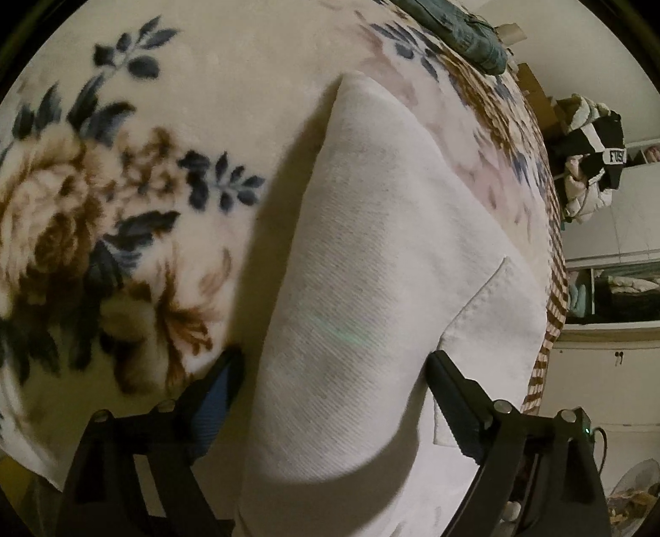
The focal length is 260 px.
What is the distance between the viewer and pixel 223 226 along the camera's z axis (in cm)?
9.2

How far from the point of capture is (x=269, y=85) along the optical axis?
9.4 centimetres

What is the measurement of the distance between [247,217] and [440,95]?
167 mm

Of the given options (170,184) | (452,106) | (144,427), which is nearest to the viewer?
(144,427)

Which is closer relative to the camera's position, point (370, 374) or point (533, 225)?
point (370, 374)

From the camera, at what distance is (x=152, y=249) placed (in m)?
0.079

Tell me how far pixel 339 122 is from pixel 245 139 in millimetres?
39

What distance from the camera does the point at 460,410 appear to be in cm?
7.4

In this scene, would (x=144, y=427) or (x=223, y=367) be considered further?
(x=223, y=367)

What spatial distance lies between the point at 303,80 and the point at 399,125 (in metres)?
0.052

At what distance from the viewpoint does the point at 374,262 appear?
3.40 inches

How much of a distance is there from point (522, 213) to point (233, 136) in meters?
0.268

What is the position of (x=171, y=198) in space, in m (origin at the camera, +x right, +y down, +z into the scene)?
(-0.060, -0.027, 0.082)

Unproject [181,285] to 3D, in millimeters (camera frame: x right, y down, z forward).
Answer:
(-55, 6, 84)

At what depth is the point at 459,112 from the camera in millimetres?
159

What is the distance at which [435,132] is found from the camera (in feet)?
0.459

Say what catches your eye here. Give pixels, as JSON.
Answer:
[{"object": "folded dark green garment", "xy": [457, 30]}, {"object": "floral blanket", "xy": [118, 183]}, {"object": "black-and-white jacket", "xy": [592, 161]}, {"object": "bed stand white furniture", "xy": [618, 331]}]

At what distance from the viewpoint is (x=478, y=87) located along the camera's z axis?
0.193 meters
